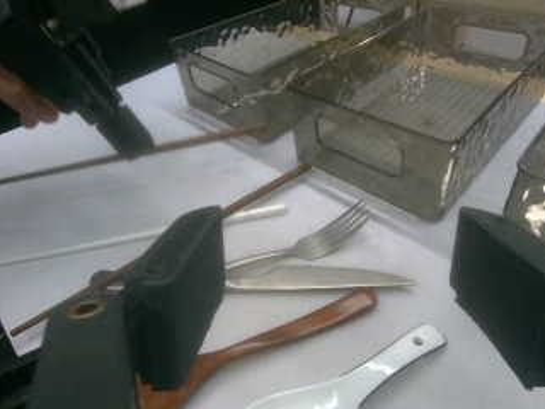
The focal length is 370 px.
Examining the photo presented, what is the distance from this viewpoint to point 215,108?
424mm

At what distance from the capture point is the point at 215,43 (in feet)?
1.520

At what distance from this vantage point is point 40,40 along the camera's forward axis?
0.235 m

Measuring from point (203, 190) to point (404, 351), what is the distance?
0.739ft

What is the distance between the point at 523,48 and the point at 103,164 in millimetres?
472

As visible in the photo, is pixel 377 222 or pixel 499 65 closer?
pixel 377 222

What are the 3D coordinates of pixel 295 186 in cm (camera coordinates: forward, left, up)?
(33.5, -2.1, 1.6)

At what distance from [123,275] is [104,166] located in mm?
162

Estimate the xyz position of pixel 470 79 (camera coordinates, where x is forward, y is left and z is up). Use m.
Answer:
(0.429, -0.241, 0.152)

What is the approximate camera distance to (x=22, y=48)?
0.769 feet

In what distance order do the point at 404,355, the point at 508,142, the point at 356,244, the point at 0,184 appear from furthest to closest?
the point at 0,184
the point at 508,142
the point at 356,244
the point at 404,355

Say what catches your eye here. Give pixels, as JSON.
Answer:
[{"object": "chopstick", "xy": [191, 144]}]

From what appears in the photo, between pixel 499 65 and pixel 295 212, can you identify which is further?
pixel 499 65

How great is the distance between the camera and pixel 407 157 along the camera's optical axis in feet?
0.845

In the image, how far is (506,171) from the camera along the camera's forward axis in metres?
0.311

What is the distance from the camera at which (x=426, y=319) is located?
0.738ft

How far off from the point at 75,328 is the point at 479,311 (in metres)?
0.086

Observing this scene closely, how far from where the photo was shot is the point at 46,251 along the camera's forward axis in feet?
1.051
